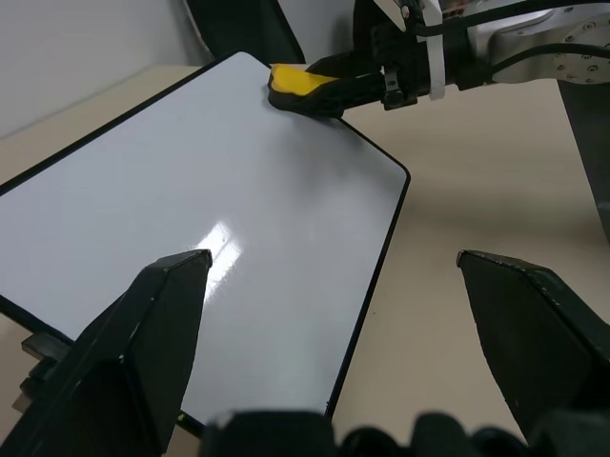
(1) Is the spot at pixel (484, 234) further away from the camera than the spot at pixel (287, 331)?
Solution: Yes.
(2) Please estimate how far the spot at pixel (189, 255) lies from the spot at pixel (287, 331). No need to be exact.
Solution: Roughly 12 cm.
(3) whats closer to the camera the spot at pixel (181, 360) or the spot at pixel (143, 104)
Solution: The spot at pixel (181, 360).
